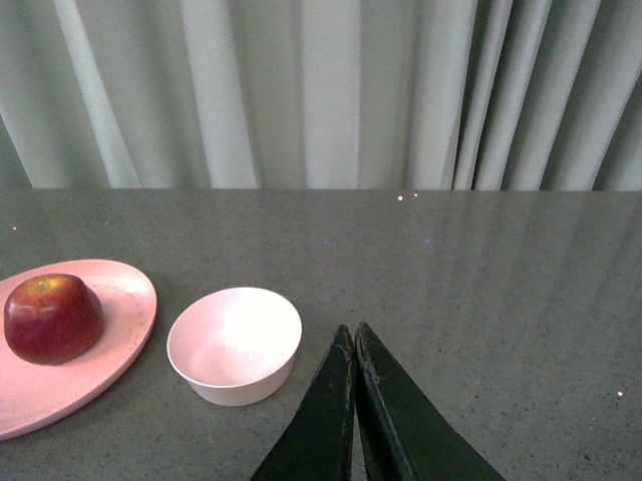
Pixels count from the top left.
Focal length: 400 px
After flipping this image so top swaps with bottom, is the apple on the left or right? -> left
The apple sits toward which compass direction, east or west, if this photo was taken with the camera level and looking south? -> east
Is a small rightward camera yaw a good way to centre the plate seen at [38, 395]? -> no
